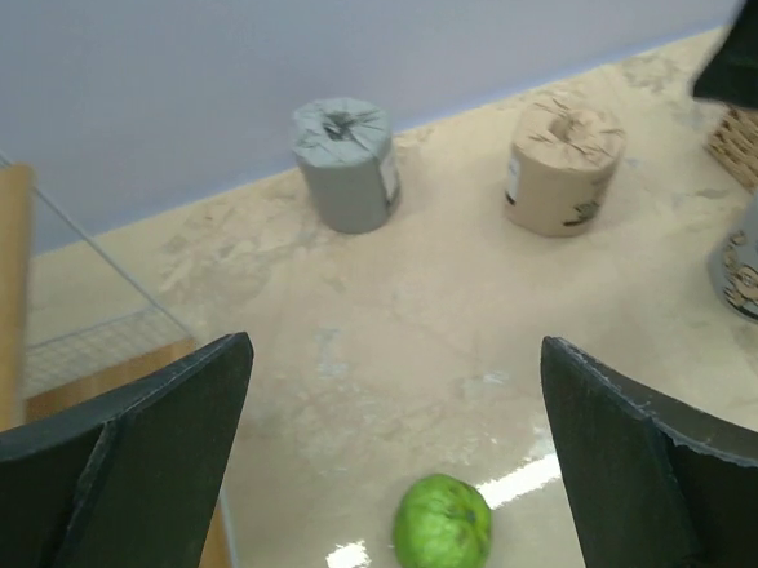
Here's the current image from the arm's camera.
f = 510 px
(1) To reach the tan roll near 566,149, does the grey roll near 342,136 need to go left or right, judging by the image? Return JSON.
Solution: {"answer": "right"}
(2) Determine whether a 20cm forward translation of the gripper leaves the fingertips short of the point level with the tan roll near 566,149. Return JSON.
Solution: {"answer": true}
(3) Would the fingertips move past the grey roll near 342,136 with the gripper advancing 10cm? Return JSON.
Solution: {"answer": false}
